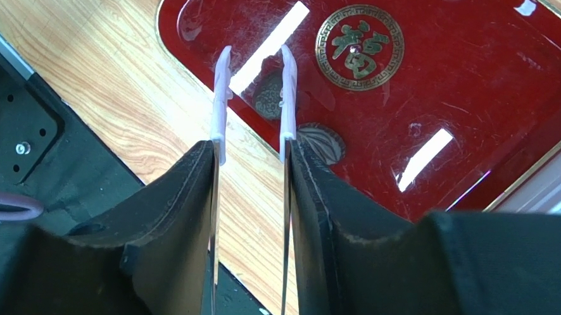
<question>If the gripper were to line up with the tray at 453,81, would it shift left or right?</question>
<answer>right</answer>
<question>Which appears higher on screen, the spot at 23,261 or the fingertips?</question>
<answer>the fingertips</answer>
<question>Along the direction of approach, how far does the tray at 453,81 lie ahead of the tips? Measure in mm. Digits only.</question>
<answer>88</answer>
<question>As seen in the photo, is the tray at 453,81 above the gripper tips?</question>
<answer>yes</answer>
